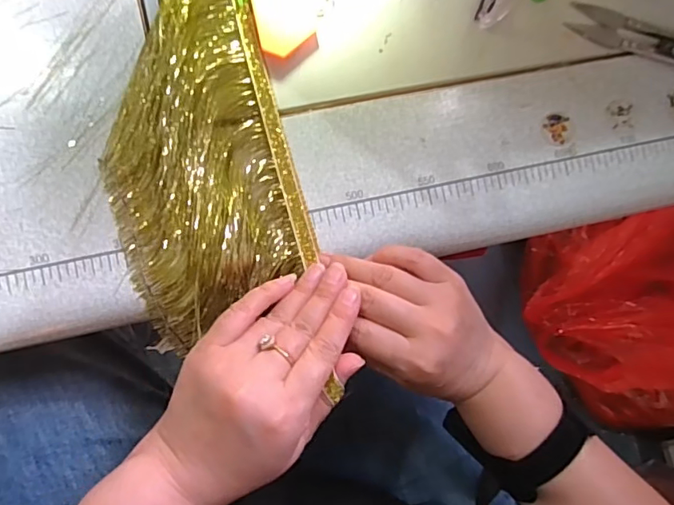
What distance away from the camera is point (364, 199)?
0.354 metres

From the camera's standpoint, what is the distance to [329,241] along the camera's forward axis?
35.0 centimetres

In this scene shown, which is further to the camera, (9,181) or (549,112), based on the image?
(549,112)

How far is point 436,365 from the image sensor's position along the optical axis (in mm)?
307

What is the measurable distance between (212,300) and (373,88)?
7.04 inches

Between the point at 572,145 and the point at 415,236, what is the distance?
13.1 centimetres

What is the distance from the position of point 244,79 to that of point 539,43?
210 millimetres

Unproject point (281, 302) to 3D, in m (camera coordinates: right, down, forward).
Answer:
(-0.032, 0.029, 0.310)

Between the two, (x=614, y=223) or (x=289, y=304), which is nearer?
(x=289, y=304)

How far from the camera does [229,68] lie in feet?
1.128

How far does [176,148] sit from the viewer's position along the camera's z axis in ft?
1.094

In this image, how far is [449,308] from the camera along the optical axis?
316 millimetres

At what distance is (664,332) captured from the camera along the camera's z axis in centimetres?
82.2

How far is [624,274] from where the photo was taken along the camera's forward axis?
0.872 meters

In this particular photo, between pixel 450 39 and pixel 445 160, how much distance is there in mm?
85

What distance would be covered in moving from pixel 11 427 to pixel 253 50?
342mm

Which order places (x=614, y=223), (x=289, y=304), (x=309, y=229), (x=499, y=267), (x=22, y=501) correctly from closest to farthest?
(x=289, y=304) < (x=309, y=229) < (x=22, y=501) < (x=614, y=223) < (x=499, y=267)

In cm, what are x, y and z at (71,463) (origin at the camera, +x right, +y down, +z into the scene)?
(-21.4, 17.1, 42.5)

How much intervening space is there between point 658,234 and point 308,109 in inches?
29.72

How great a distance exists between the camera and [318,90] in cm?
35.5

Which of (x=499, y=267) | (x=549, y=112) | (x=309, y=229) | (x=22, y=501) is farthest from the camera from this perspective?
(x=499, y=267)

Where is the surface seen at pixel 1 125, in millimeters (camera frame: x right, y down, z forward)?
(-209, -79, 327)
